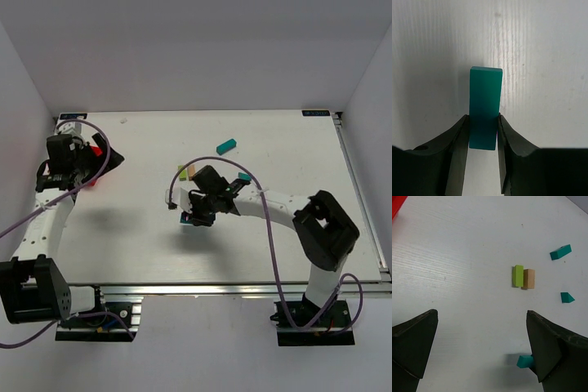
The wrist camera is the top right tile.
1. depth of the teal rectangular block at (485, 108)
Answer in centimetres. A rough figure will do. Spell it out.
thirteen centimetres
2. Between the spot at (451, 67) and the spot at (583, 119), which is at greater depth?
the spot at (583, 119)
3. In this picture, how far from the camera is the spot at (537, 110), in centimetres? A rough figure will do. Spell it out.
nineteen centimetres
